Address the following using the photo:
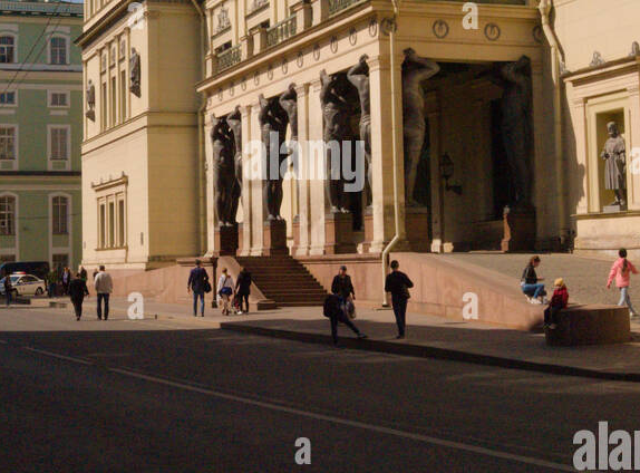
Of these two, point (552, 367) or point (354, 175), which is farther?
point (354, 175)

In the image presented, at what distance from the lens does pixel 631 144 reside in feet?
98.4

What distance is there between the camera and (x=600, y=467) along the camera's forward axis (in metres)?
9.19

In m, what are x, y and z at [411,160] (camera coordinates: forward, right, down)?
(32.19, 2.42, -2.01)

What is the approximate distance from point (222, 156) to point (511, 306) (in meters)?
20.9

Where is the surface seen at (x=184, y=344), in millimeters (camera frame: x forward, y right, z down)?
(24728, -2737, 2170)

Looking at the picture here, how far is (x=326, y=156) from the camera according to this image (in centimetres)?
3497

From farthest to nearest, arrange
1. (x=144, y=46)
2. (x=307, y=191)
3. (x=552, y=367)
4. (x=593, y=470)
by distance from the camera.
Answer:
(x=144, y=46) > (x=307, y=191) > (x=552, y=367) > (x=593, y=470)

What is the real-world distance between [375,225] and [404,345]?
10.4 m

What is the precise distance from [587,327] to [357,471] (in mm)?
11675

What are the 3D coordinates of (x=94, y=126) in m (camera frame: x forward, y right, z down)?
(67.44, -12.49, -6.08)

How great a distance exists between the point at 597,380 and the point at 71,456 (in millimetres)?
8448

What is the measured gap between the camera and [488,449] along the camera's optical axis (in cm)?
1022

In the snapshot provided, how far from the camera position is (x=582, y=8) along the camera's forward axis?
31770mm

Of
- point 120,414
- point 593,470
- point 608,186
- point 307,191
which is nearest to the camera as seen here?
point 593,470

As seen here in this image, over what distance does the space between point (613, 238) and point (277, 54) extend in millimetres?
13010

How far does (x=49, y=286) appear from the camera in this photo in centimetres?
6067

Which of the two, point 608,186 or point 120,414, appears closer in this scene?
point 120,414

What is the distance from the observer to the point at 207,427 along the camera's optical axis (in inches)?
467

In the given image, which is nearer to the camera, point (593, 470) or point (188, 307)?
point (593, 470)

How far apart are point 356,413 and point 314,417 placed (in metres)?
0.54

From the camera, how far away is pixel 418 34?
106 feet

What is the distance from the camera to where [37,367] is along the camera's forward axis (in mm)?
19375
